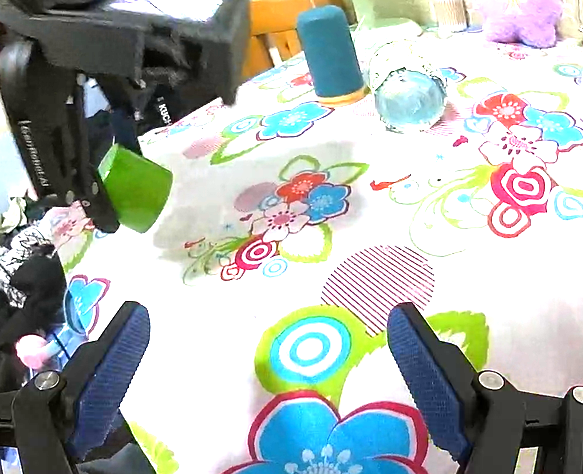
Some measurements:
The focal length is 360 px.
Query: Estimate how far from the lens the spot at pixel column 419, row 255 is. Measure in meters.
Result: 0.188
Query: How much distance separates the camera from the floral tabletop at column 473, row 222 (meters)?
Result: 0.192
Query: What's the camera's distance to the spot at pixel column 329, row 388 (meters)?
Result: 0.147
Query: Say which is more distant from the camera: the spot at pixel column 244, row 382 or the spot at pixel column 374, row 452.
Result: spot at pixel column 244, row 382
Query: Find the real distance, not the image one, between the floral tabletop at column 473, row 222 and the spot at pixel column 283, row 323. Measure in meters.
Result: 0.123
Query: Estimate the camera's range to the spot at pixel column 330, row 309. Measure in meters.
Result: 0.180
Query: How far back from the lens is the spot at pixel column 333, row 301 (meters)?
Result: 0.183
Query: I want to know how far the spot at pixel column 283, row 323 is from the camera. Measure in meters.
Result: 0.182
